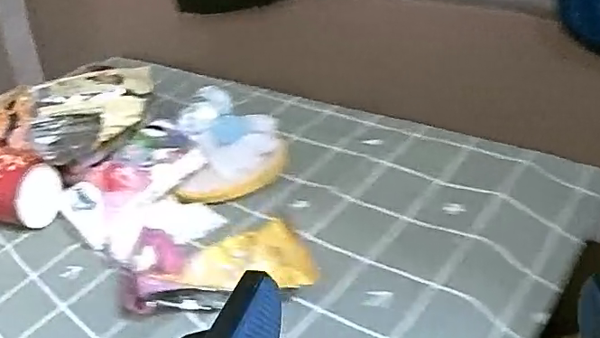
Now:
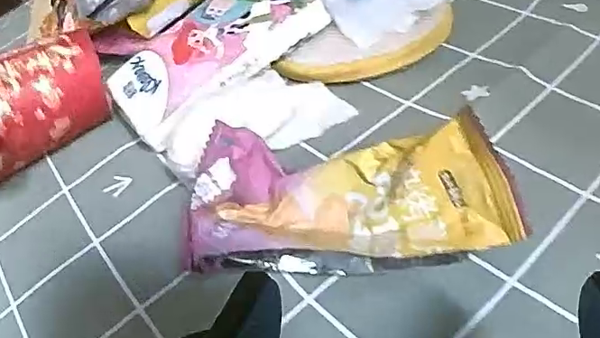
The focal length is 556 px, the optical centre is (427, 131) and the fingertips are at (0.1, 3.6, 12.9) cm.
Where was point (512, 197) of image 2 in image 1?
[313, 261]
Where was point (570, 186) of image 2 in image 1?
[355, 255]
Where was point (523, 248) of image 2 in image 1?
[322, 289]
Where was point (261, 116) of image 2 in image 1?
[167, 223]
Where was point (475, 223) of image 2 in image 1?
[293, 274]
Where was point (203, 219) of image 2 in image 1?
[140, 278]
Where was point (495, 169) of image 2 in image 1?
[304, 246]
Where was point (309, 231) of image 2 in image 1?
[202, 284]
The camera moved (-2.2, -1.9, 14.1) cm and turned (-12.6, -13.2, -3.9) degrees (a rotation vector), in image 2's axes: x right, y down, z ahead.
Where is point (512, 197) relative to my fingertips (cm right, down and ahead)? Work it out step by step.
Match in image 1: (313, 261)
Lens distortion: too large to triangulate
Depth by eye ≈ 16.6 cm
Right of the camera = (x − centre x) × depth / focal length = (512 − 427) × 16.6 / 556 = 2.5 cm
Down from the camera = (y − centre y) × depth / focal length = (197 − 131) × 16.6 / 556 = 2.0 cm
From the fingertips = (right, down, depth) − fingertips = (2.5, 2.0, 16.6) − (0.1, 3.6, 12.9) = (2.4, -1.6, 3.7) cm
Is that point where the fingertips would close? no
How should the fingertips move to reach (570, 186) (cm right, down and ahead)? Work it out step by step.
Match in image 1: (355, 255)
Lens distortion: too large to triangulate
Depth by eye ≈ 20.9 cm
Right of the camera = (x − centre x) × depth / focal length = (570 − 427) × 20.9 / 556 = 5.4 cm
Down from the camera = (y − centre y) × depth / focal length = (186 − 131) × 20.9 / 556 = 2.1 cm
From the fingertips = (right, down, depth) − fingertips = (5.4, 2.1, 20.9) − (0.1, 3.6, 12.9) = (5.3, -1.5, 8.0) cm
Is that point where the fingertips would close? no
